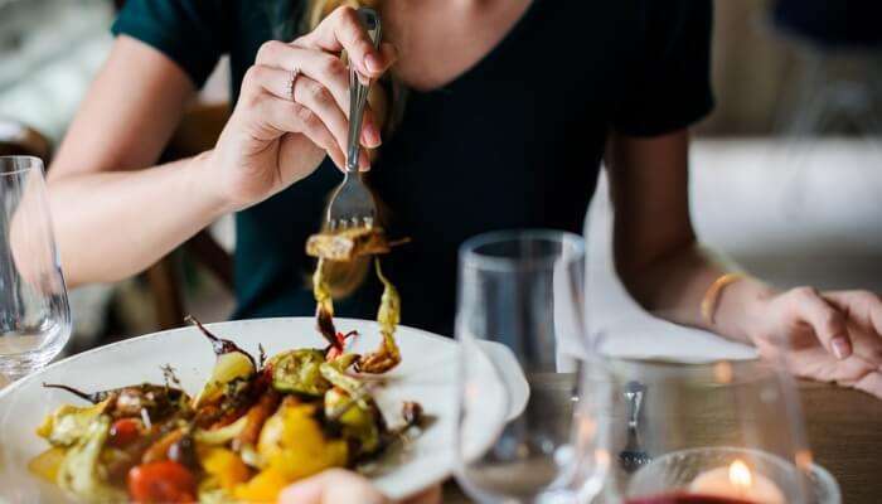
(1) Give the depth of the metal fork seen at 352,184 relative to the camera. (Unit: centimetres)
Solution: It's roughly 121.5cm from the lens.
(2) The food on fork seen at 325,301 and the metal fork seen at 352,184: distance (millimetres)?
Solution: Looks like 93mm.
